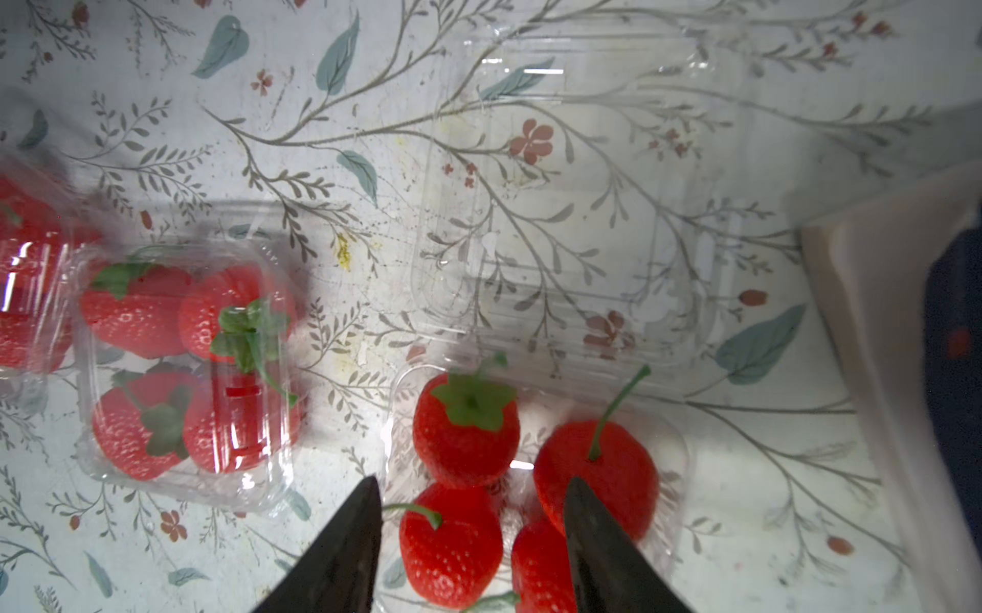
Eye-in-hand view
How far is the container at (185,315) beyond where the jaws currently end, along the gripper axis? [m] about 0.049 m
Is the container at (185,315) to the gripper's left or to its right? left
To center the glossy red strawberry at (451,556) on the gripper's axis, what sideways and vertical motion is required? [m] 0.009 m left and 0.038 m down
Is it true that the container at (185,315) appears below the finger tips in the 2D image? no
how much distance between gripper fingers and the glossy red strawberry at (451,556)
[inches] about 1.6 in
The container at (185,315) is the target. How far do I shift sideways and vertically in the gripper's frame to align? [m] 0.109 m left and 0.026 m up
